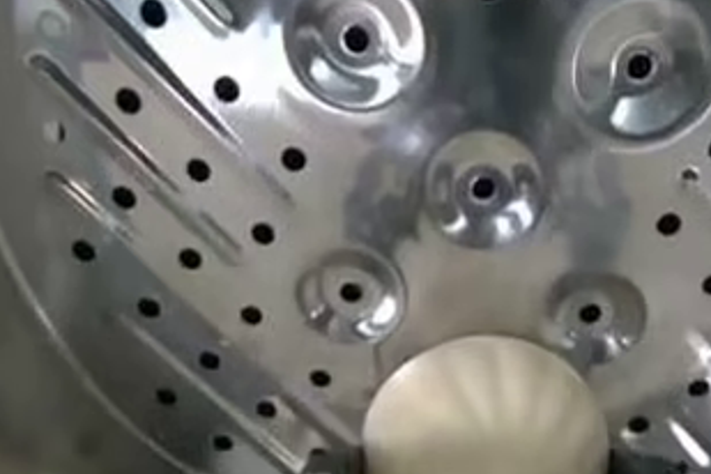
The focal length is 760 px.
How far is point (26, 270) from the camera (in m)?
0.224
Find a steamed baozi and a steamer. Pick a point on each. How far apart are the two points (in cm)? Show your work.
Steamed baozi: at (479, 436), depth ≈ 22.7 cm
Steamer: at (5, 159), depth ≈ 20.7 cm
Offset in the image plane ≈ 15.4 cm
Depth offset = 22.7 - 20.7 = 2.0 cm
Distance = √(offset in the image plane² + depth offset²) = √(15.4² + 2.0²) = 15.5 cm
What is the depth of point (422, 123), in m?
0.201
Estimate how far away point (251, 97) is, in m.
0.198
